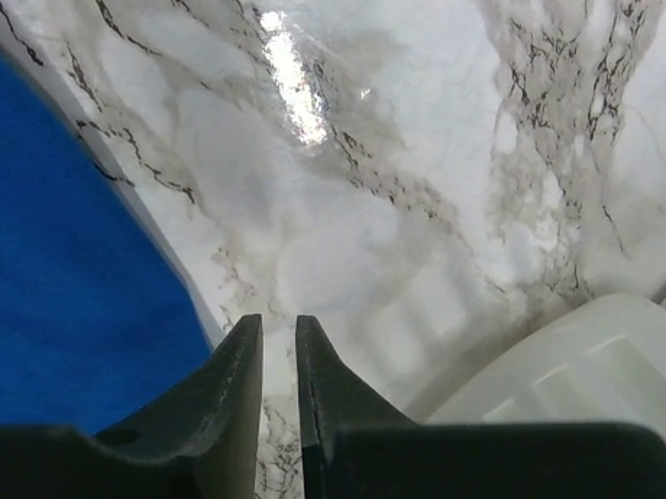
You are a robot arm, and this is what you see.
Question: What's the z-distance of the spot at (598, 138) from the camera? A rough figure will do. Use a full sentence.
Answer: Relative to the camera, the spot at (598, 138) sits at a depth of 181 mm.

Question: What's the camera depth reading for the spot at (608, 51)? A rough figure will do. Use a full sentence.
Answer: By my estimate, the spot at (608, 51) is 164 mm from the camera.

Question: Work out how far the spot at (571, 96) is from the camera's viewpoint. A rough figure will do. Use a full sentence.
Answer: The distance from the camera to the spot at (571, 96) comes out to 170 mm.

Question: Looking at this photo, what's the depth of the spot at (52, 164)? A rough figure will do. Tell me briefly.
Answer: The spot at (52, 164) is at a depth of 140 mm.

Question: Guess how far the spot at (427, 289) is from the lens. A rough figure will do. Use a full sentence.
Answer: The spot at (427, 289) appears at a camera distance of 202 mm.

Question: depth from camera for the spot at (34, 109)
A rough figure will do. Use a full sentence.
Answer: Looking through the camera, the spot at (34, 109) is about 132 mm away.

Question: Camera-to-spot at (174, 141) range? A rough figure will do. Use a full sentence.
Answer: The spot at (174, 141) lies at roughly 149 mm from the camera.

